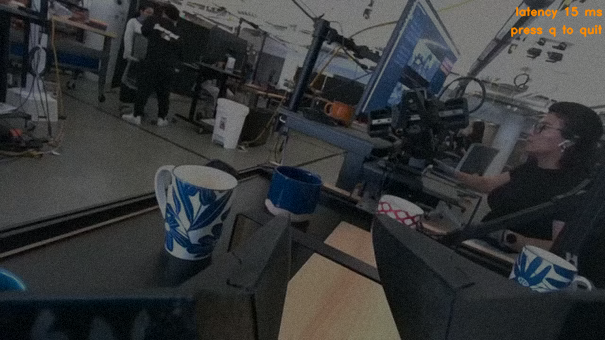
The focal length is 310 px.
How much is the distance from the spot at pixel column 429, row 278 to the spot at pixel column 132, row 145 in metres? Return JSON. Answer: {"answer_m": 3.72}
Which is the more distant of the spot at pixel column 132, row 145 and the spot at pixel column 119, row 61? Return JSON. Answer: {"answer": "spot at pixel column 119, row 61"}
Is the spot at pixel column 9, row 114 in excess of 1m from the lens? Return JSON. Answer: {"answer": true}
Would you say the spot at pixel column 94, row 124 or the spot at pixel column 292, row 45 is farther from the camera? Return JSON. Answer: {"answer": "spot at pixel column 292, row 45"}
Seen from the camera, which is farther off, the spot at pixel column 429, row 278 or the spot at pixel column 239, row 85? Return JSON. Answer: {"answer": "spot at pixel column 239, row 85"}
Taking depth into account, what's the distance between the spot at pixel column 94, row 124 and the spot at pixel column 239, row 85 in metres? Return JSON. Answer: {"answer_m": 1.93}
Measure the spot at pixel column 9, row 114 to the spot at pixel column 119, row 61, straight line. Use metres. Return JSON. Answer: {"answer_m": 2.39}
